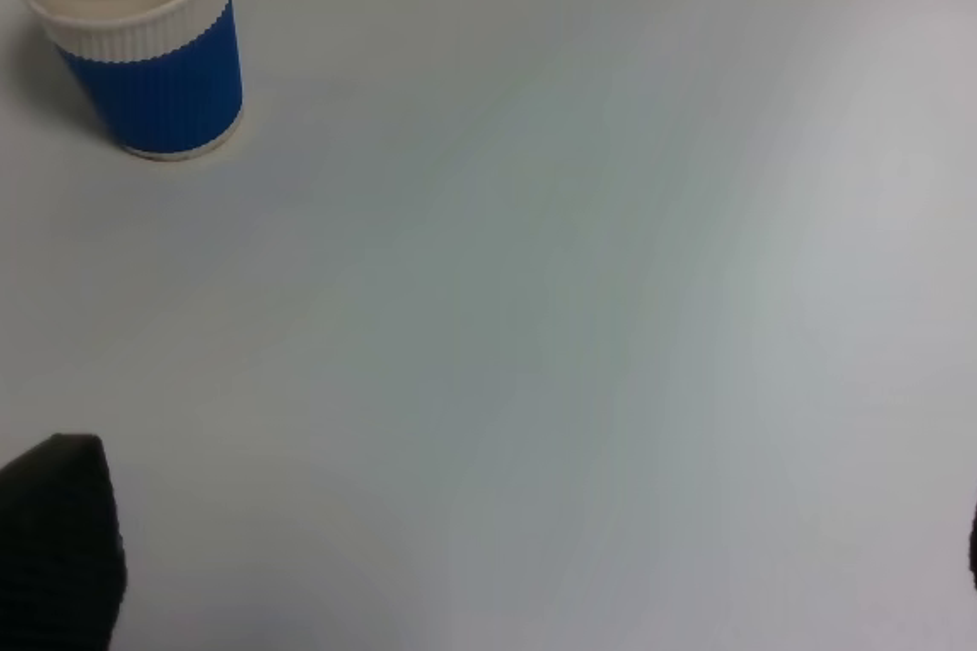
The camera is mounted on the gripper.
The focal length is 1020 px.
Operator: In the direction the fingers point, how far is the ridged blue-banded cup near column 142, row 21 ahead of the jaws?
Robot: 27.1 centimetres
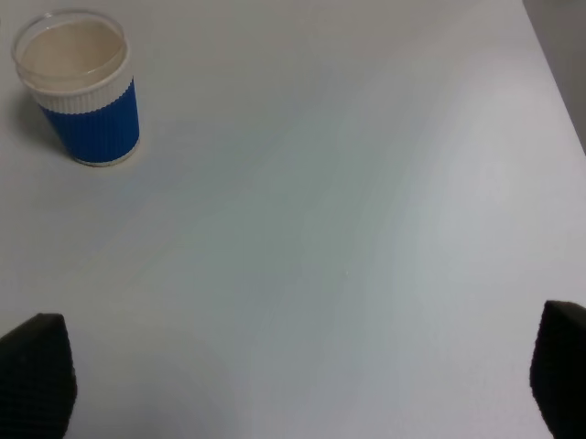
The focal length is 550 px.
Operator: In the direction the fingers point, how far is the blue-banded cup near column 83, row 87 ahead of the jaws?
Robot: 27.0 centimetres
